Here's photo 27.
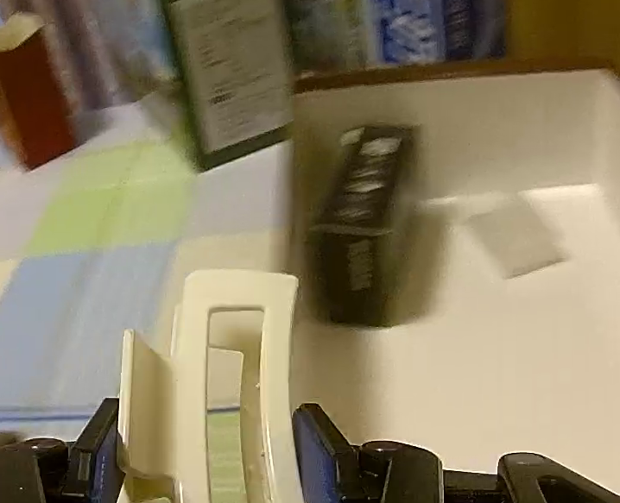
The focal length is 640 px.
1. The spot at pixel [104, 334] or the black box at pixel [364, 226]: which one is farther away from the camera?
the spot at pixel [104, 334]
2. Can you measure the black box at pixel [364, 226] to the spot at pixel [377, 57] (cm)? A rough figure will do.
30 cm
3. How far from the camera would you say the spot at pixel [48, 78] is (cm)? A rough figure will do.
61 cm
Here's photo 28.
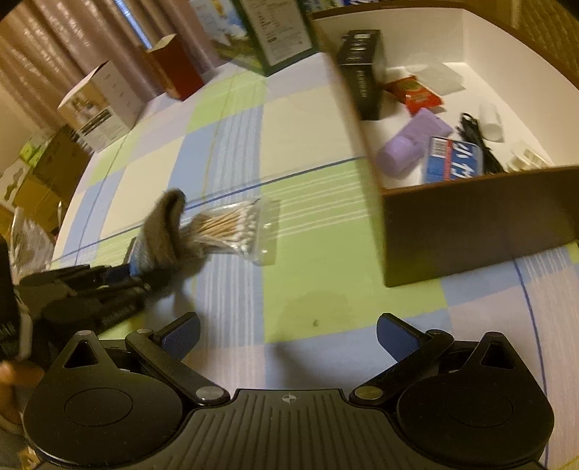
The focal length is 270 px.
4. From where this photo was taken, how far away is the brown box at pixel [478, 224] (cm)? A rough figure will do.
12 cm
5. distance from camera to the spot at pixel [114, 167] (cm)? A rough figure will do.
46 cm
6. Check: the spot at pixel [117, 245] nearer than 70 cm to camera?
yes
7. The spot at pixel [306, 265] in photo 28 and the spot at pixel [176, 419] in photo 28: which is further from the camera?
the spot at pixel [306, 265] in photo 28
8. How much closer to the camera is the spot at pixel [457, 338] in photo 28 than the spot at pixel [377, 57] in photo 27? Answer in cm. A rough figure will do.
45 cm
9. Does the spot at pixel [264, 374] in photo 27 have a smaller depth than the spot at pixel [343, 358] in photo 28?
yes
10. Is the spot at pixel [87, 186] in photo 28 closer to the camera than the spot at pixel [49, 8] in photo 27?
yes
